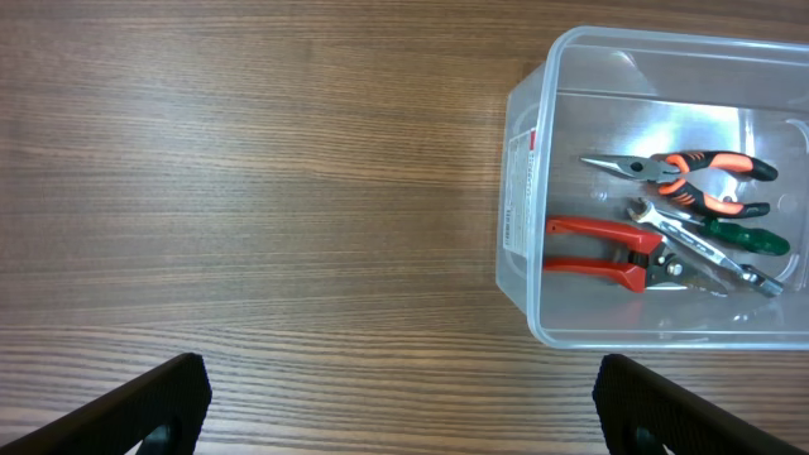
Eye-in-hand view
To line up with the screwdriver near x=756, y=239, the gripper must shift right.
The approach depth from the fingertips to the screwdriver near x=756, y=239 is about 23.4 cm.
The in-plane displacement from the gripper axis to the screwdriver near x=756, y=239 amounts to 29.6 cm to the right and 8.8 cm down.
